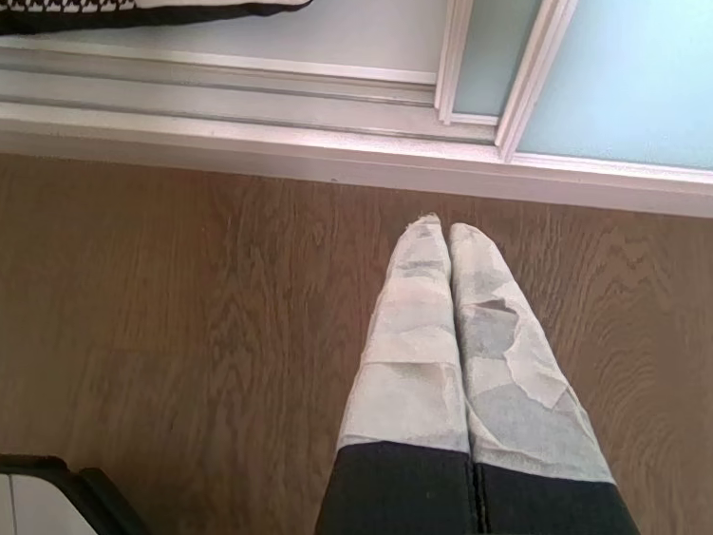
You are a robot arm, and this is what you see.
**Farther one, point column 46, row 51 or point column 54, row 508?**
point column 46, row 51

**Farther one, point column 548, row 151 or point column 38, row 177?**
point column 38, row 177

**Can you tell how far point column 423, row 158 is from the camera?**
26.3 in

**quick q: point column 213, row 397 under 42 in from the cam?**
yes

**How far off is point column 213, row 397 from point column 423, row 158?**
13.5 in

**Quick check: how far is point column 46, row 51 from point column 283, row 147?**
11.6 in

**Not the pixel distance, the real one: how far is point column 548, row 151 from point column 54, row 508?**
21.0 in

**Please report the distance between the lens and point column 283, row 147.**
26.8 in

